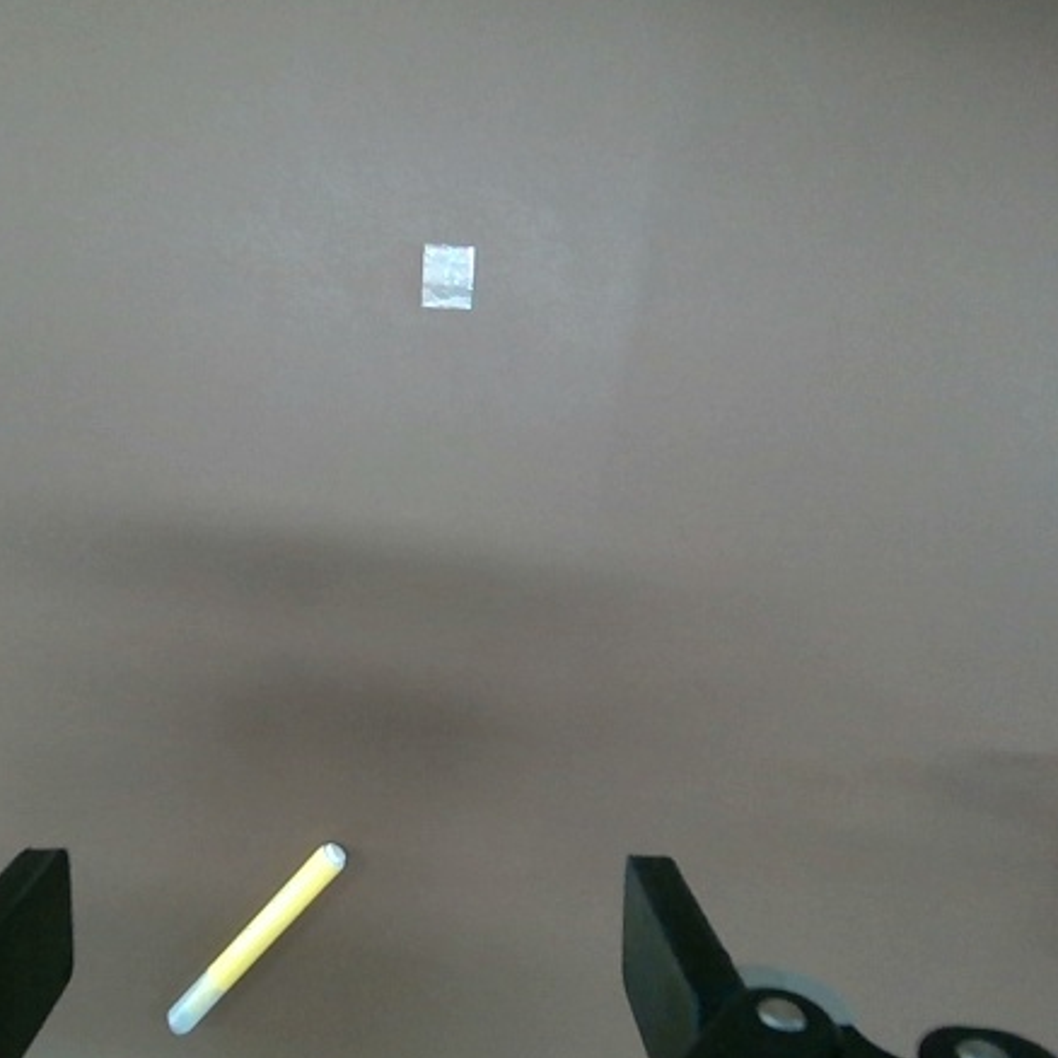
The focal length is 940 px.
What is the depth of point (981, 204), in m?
0.444
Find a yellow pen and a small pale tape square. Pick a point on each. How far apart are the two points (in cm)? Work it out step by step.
Yellow pen: pixel (259, 936), depth ≈ 48.4 cm
Small pale tape square: pixel (450, 276), depth ≈ 44.8 cm
Difference in the image plane ≈ 34.6 cm
Depth difference = 48.4 − 44.8 = 3.6 cm
Total distance = √(difference in the image plane² + depth difference²) = √(34.6² + 3.6²) = 34.8 cm
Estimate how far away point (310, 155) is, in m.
0.440
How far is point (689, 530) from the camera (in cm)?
46.6
